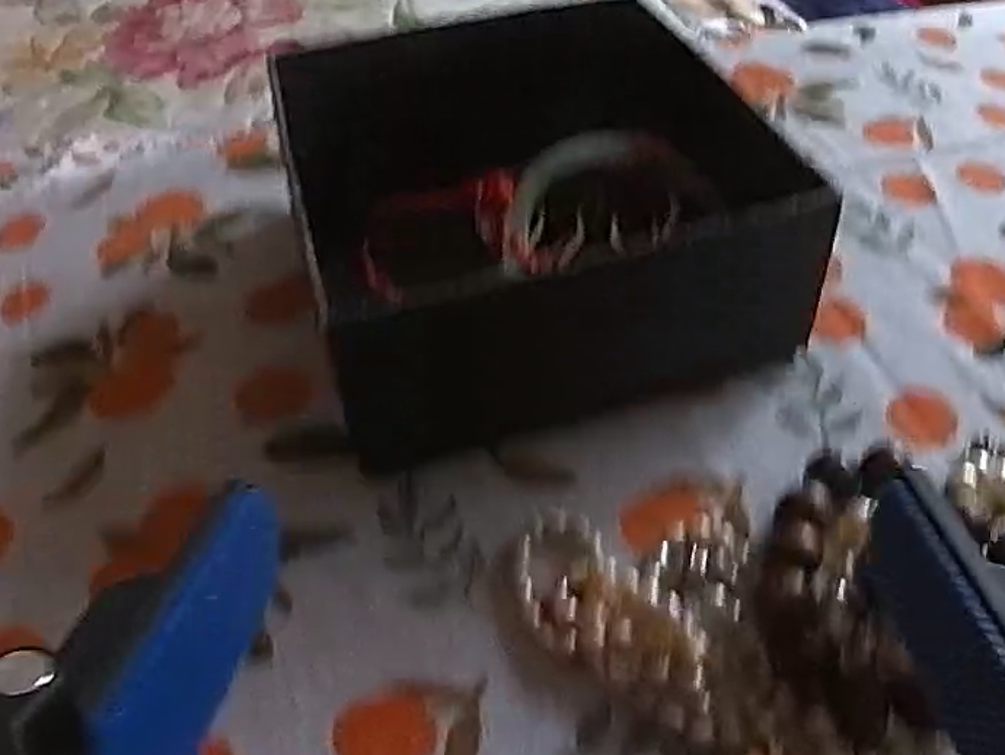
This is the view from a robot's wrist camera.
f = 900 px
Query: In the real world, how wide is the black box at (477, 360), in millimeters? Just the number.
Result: 145
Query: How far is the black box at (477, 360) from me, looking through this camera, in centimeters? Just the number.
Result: 20
